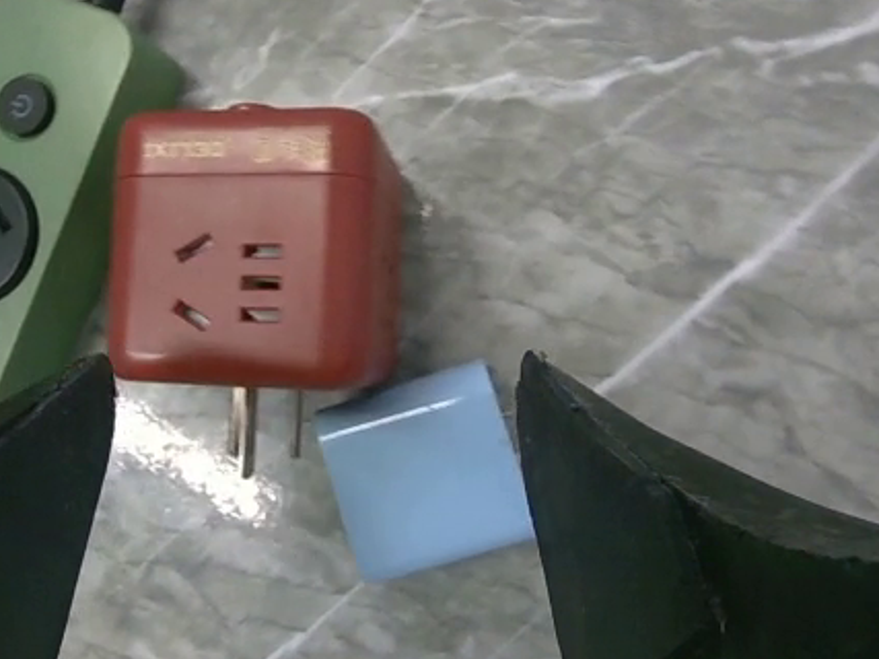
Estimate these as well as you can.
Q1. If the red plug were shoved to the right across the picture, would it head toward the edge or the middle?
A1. the middle

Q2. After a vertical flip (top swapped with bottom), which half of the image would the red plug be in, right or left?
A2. left

